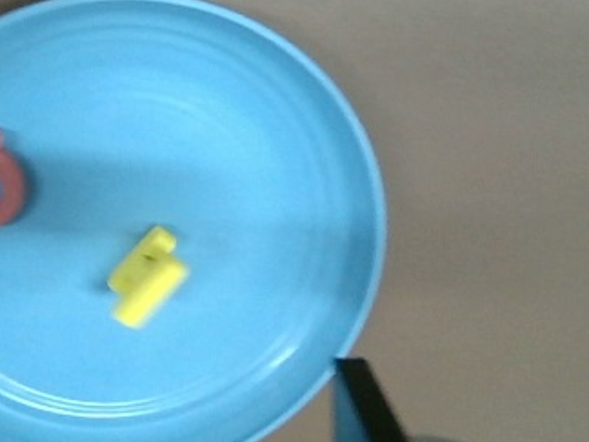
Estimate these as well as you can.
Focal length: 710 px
What horizontal-and-vertical displacement aligns the gripper with the blue plate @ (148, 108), in cm?
=> 0.5 left, 5.3 up
Please report the distance between the lens and the blue plate. Report lengths in cm. Digits only.
=> 25.7
